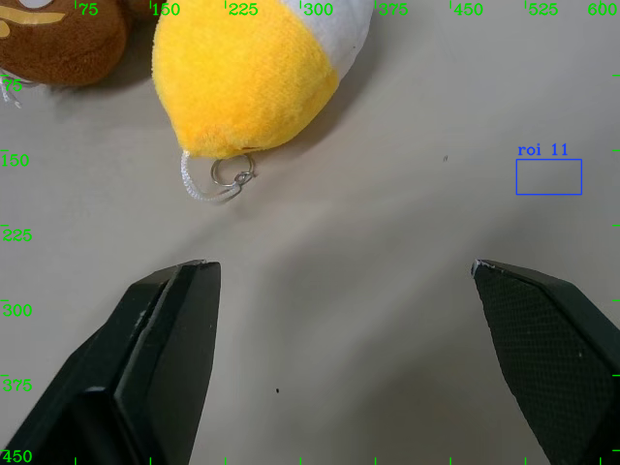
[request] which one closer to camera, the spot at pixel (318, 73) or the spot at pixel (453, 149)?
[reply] the spot at pixel (318, 73)
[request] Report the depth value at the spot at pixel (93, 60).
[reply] 15.4 cm
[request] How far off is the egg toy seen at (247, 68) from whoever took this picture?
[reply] 11.5 cm
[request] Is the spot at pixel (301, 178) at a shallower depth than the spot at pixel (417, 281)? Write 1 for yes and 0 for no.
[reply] 0
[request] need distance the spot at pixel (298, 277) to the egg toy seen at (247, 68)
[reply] 7.1 cm
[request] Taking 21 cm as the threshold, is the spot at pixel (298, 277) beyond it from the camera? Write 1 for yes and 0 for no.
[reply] 0
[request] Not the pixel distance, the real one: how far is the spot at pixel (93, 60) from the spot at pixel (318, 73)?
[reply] 9.7 cm
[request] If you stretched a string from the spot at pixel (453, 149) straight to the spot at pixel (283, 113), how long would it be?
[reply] 6.7 cm
